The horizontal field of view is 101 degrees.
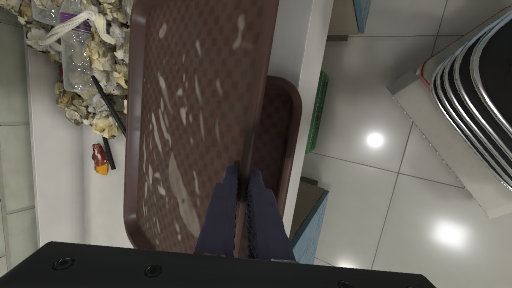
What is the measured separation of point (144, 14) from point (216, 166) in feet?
0.917

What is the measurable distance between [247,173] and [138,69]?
0.296 m

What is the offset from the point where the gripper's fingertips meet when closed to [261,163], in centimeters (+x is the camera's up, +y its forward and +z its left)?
(0.4, 11.5, -2.2)

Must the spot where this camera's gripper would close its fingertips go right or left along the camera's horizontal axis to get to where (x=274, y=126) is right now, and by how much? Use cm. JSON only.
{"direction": "right", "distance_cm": 4.0}

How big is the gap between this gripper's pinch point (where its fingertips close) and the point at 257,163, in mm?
119

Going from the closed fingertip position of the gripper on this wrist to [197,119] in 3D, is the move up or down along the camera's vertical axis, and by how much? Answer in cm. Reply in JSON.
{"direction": "up", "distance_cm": 6.2}

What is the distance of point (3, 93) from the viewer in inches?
17.97

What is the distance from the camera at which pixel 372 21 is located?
0.992 m

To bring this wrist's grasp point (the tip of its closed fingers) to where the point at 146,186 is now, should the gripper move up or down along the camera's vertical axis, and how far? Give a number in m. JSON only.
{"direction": "down", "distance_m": 0.040}

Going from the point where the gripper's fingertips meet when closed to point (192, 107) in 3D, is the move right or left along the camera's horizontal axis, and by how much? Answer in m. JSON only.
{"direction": "left", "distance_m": 0.064}

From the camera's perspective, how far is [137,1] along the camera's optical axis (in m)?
0.318

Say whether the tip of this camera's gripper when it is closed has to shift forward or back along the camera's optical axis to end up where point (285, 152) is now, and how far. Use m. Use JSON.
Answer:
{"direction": "forward", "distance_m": 0.080}

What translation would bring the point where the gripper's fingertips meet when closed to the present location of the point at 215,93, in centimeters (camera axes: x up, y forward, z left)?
(8.7, 2.3, 3.0)

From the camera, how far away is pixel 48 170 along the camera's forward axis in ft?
1.752

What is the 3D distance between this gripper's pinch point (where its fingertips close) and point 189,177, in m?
0.098

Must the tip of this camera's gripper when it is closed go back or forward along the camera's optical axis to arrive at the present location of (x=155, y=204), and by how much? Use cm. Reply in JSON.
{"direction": "forward", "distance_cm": 14.3}

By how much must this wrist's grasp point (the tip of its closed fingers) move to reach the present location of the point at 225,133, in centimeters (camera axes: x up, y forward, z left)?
(4.4, 1.5, 1.8)

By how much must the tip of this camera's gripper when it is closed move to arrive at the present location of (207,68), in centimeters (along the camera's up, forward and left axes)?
(11.7, 3.1, 4.0)

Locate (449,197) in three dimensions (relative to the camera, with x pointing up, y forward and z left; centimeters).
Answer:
(-23.1, 92.4, -83.5)

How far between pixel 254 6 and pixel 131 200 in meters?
0.387
